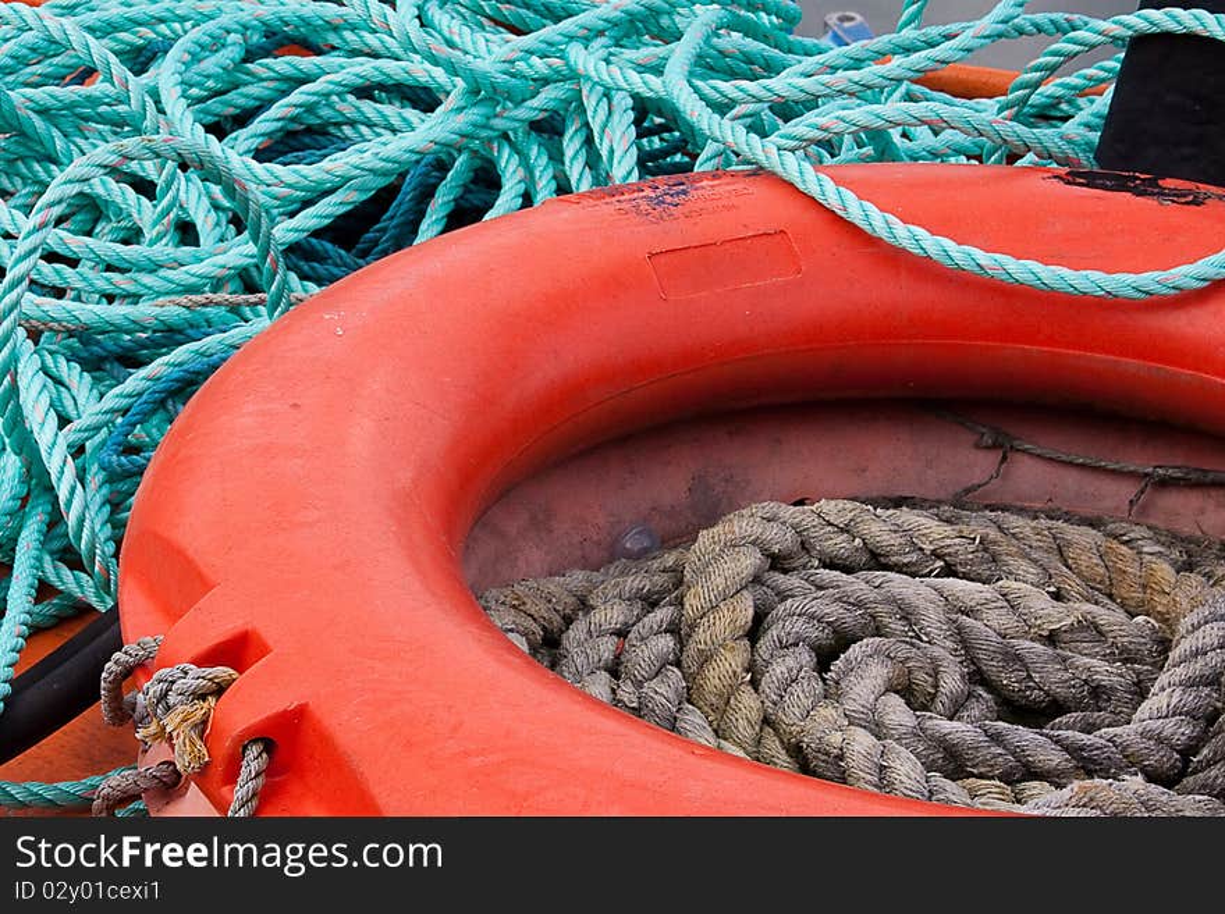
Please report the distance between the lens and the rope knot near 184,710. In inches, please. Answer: Looks like 36.6 in.
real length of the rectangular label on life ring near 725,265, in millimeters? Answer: Around 73 mm long.
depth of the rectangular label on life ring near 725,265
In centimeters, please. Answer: 122.4 cm from the camera.
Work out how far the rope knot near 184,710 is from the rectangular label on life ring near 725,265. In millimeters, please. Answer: It's about 420 mm.
